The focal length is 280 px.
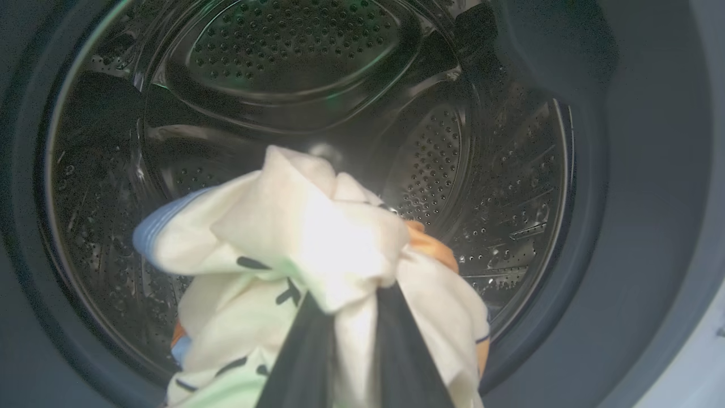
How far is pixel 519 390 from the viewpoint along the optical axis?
17.3cm

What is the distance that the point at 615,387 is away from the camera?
4.81 inches

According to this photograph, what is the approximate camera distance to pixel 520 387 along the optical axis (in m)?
0.174
